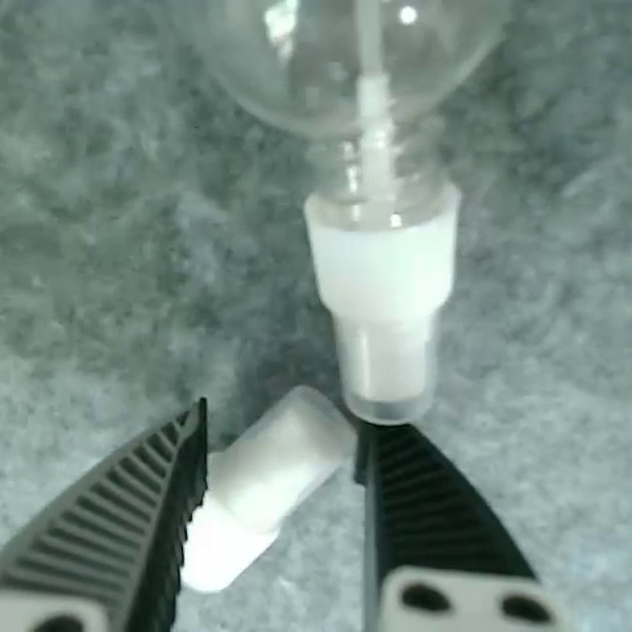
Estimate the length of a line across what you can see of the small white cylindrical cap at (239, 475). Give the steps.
Physical span ~ 2.2 cm
Opposite edges: (215, 451), (283, 519)
Apparent span = sqrt((283 - 215)**2 + (519 - 451)**2) = 96 px
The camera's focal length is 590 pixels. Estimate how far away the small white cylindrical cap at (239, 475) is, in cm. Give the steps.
Depth = focal length * physical span / apparent span = 590 * 2.2 / 96 = 13.5 cm
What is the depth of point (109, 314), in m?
0.130
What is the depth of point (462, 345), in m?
0.127
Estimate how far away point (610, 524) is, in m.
0.142
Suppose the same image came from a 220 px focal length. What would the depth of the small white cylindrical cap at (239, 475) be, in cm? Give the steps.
Depth = focal length * physical span / apparent span = 220 * 2.2 / 96 = 5.0 cm
